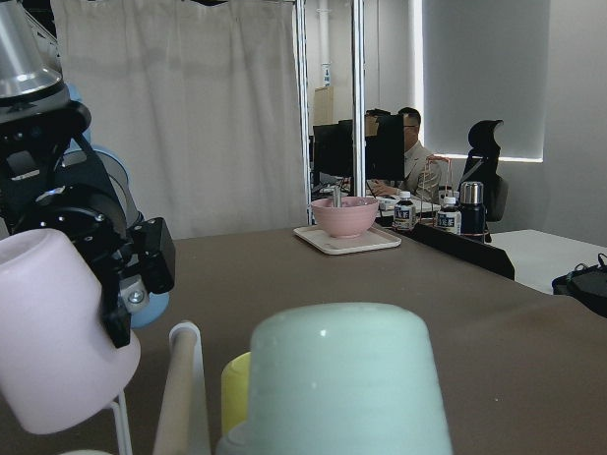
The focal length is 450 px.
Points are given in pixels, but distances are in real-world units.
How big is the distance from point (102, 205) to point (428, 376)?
28.0cm

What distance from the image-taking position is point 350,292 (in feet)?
2.815

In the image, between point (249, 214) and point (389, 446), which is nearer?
point (389, 446)

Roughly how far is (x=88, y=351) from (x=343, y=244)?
0.986m

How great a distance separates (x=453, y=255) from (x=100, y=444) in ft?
2.729

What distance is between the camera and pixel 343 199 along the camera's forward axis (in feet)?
4.596

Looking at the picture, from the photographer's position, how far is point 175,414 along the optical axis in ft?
0.701

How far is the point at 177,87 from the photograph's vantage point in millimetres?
1848

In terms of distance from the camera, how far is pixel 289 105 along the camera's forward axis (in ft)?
6.477

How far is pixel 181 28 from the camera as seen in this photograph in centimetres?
182.9

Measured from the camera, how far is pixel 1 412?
1.716ft

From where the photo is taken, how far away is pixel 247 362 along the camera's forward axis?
0.288 metres

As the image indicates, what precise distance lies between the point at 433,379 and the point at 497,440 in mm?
384

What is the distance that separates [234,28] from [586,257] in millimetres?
1542

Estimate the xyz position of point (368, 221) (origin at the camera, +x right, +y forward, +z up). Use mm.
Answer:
(181, 1269, 17)

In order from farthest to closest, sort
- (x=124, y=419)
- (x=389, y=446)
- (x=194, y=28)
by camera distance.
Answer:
(x=194, y=28) > (x=124, y=419) > (x=389, y=446)

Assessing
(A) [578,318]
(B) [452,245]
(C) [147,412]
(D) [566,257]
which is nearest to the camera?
(C) [147,412]

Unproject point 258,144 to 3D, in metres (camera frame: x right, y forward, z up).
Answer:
(-0.195, 1.966, 0.357)

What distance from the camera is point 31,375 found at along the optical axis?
0.766 ft

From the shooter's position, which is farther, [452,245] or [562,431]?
[452,245]

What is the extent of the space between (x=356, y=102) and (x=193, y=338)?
1.255m

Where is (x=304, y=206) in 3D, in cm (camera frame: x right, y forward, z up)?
(0.5, 207.3, 9.4)

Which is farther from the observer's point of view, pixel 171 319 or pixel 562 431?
pixel 171 319
